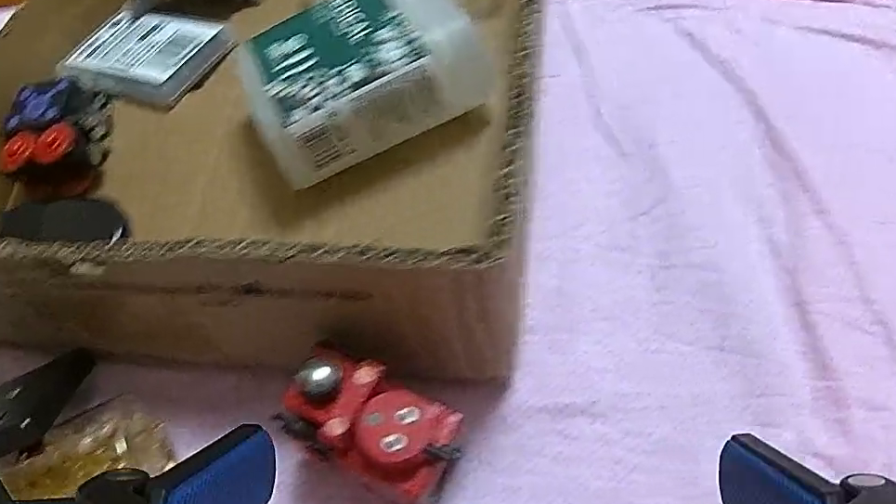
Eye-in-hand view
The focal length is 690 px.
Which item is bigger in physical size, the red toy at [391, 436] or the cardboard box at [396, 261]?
cardboard box

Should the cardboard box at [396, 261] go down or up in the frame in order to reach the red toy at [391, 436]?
down

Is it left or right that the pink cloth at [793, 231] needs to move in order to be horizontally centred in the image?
left

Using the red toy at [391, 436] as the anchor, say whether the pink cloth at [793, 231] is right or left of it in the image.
right

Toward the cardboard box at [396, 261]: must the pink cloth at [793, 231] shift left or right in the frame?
left

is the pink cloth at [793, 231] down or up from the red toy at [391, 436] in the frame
up

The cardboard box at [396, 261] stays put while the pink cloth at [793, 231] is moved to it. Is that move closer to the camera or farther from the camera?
closer

